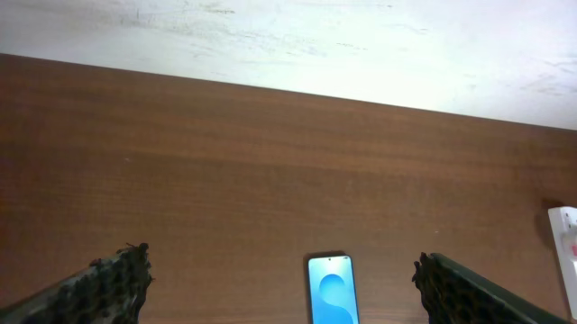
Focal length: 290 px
Is the phone less than 90 cm away from the gripper tips or not? Reply YES or NO.
=> YES
